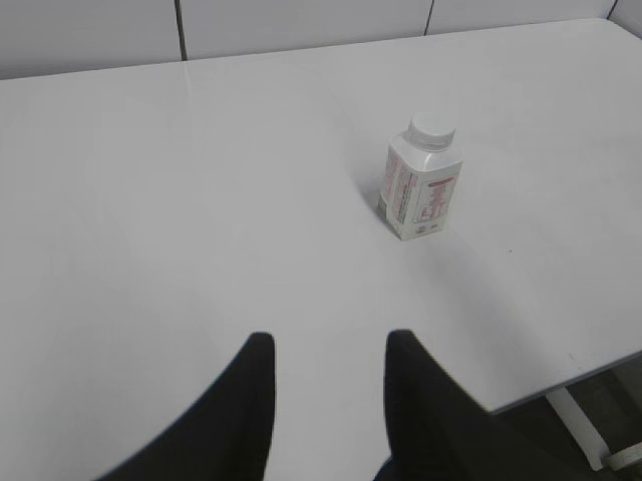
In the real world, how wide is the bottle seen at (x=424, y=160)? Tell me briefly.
Probably around 5.9 cm.
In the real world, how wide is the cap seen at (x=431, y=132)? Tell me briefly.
Probably around 3.5 cm.
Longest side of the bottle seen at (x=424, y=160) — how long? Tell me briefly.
That's around 11.5 cm.
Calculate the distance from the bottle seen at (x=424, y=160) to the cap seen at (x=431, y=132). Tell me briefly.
I'd say 2.3 cm.
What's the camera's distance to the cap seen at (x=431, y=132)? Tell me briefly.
It's about 38.4 cm away.
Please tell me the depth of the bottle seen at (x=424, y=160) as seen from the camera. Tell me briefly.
Its depth is about 39.3 cm.
